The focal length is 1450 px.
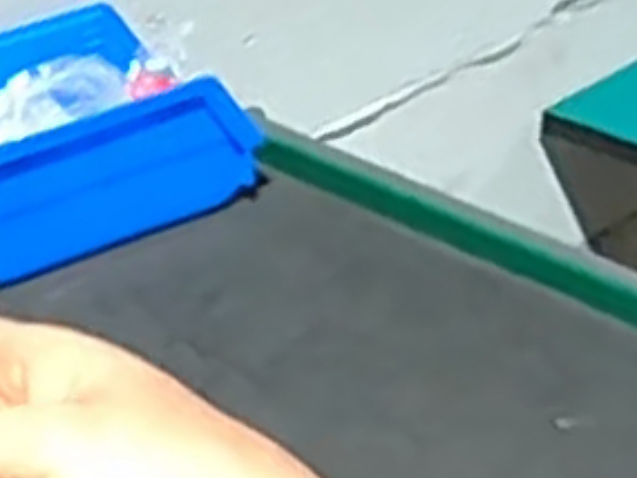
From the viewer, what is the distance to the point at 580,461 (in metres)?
0.50

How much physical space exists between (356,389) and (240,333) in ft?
0.20

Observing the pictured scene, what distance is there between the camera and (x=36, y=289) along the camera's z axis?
0.60 meters

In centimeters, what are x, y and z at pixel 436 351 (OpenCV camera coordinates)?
(4.4, 4.3, 55.9)

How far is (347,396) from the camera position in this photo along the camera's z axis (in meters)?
0.55

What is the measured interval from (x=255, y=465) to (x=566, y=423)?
223 mm

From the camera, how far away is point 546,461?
19.82 inches

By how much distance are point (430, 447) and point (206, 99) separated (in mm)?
185

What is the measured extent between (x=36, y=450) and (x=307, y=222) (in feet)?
1.10

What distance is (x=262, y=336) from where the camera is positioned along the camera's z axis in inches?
22.97

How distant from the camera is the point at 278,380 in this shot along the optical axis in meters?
0.56

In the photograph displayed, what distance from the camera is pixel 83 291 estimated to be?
60.7 centimetres

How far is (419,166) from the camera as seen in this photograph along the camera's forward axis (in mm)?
1006

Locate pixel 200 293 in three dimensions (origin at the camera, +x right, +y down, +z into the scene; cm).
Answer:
(-5.0, 2.3, 60.9)

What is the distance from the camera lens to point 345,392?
21.67 inches

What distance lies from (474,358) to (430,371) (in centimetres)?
1.8

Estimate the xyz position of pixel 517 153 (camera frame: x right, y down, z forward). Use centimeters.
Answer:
(13.4, -5.9, 102.0)

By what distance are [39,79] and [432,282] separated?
192 mm
